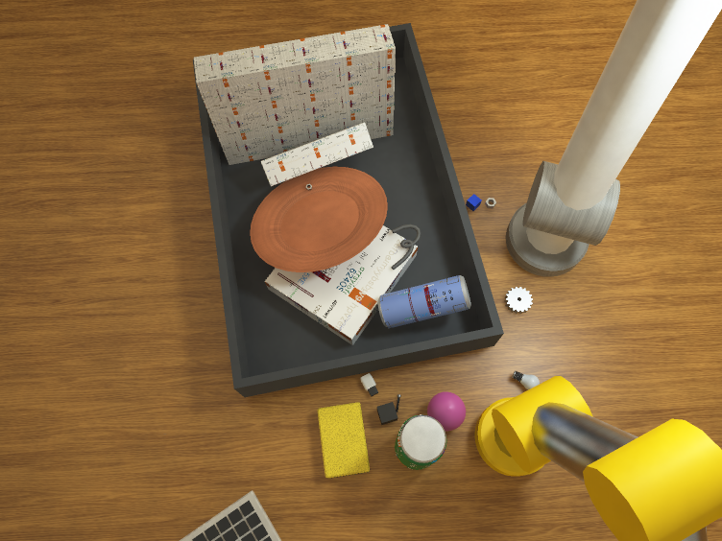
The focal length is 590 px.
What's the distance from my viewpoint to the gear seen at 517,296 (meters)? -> 0.953 m.
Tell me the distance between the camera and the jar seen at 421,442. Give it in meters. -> 0.755 m.
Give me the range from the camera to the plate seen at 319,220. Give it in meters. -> 0.957 m.
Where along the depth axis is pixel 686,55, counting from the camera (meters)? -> 0.608 m.
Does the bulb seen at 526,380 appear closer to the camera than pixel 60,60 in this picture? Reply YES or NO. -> YES.
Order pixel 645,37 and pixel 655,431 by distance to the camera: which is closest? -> Pixel 655,431.
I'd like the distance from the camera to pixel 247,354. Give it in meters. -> 0.936 m.
